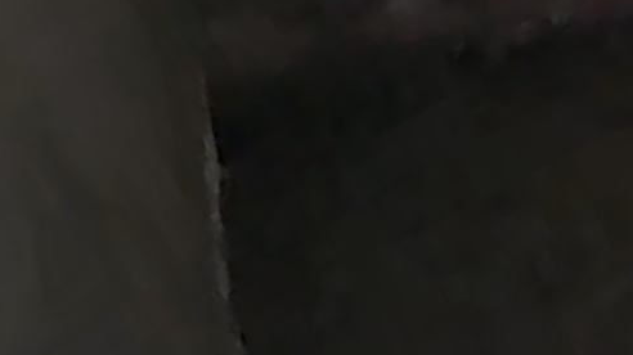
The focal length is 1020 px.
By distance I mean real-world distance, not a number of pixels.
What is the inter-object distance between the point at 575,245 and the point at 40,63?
23.16 inches

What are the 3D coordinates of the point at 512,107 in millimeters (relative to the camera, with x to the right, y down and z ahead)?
(232, -83, 1197)

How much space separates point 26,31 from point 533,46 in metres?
0.57

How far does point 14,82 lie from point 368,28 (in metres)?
0.38

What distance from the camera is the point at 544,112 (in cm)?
119.6

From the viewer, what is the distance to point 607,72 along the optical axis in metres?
1.21

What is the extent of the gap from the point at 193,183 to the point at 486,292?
0.33 m

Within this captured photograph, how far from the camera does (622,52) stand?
1215 mm

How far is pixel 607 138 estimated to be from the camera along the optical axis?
1.18 m

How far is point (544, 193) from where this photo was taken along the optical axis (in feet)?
3.78

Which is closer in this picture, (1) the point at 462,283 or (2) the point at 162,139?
(2) the point at 162,139

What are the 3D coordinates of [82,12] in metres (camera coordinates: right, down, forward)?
(-0.226, -0.160, 1.040)

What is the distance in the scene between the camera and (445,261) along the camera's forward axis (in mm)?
1097

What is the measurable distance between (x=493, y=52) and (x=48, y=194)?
0.55 meters

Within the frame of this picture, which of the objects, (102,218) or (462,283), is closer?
(102,218)

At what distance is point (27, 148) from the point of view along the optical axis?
1.01 metres

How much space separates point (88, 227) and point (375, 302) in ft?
0.98

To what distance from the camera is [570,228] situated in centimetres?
112.3

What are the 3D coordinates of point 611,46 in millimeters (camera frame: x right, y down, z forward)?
(358, -159, 1219)

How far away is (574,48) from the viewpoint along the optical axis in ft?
4.01
